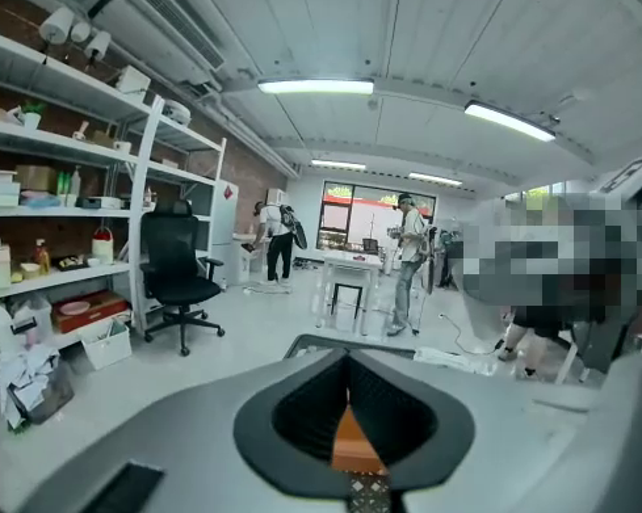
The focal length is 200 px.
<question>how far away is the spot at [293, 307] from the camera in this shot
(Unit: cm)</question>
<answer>248.6</answer>
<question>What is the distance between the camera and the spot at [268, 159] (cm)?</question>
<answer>410.7</answer>
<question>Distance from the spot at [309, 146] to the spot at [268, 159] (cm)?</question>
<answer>102.6</answer>
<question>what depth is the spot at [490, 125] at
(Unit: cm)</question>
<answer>182.5</answer>
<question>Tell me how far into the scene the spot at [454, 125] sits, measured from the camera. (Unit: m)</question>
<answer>2.148</answer>
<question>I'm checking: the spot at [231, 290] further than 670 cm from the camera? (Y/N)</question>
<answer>N.</answer>
